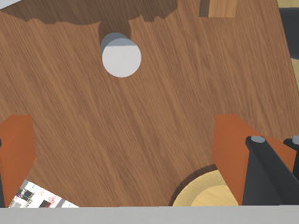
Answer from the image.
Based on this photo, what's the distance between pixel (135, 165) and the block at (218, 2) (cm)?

23.7 cm

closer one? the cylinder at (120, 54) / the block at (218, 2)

The cylinder

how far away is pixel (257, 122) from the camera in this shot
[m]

0.431 m

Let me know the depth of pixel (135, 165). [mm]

419 mm

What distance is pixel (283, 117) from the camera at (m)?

0.436 m

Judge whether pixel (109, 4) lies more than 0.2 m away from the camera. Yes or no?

Yes

